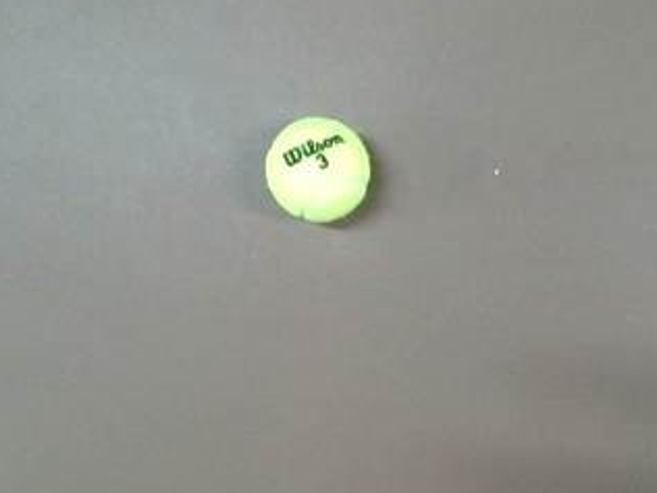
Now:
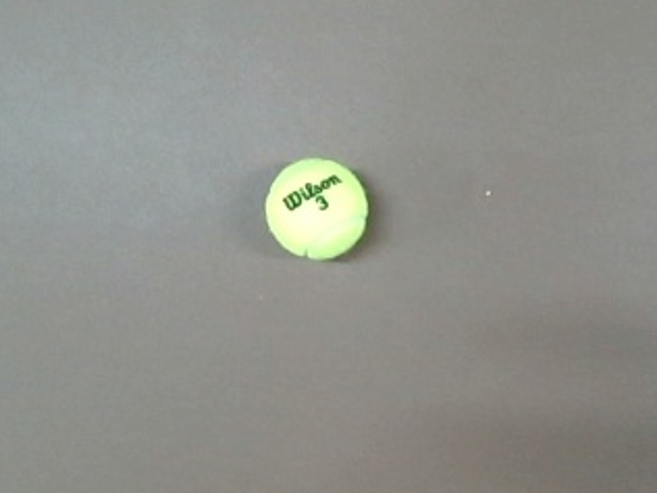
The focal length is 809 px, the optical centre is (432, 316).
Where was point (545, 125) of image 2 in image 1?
[562, 107]
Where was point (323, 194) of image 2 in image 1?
[324, 152]
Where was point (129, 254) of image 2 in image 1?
[125, 200]
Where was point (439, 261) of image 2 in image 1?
[440, 237]
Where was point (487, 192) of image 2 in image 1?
[496, 170]
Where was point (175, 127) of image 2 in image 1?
[183, 75]
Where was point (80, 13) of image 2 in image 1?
out of view
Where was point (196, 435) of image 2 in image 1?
[174, 393]
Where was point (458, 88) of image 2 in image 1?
[475, 61]
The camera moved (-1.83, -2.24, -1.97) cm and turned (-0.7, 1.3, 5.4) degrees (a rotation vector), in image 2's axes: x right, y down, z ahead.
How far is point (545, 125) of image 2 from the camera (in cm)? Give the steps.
Same point in image 1: (562, 107)
Lens distortion: small
With the camera's turn undone = (562, 107) rotated by (0.7, -1.3, -5.4) degrees = (523, 87)
Disparity in y = 87 - 125 = -38 px
Pixels from centre = 87 - 316 = -229 px
Depth = (focal length * move down - pixels from centre * move ahead) / disparity = (809 * (-2.24) - (-229) * (-1.97)) / (-38) = (-1812.16 - 451.13) / (-38) = -2263.29 / (-38) = 59.6 cm
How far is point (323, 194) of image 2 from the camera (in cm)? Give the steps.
Same point in image 1: (324, 152)
Lens distortion: small
With the camera's turn undone = (324, 152) rotated by (0.7, -1.3, -5.4) degrees = (289, 153)
Disparity in y = 153 - 194 = -41 px
Pixels from centre = 153 - 316 = -163 px
Depth = (focal length * move down - pixels from centre * move ahead) / disparity = (809 * (-2.24) - (-163) * (-1.97)) / (-41) = (-1812.16 - 321.11) / (-41) = -2133.27 / (-41) = 52.0 cm
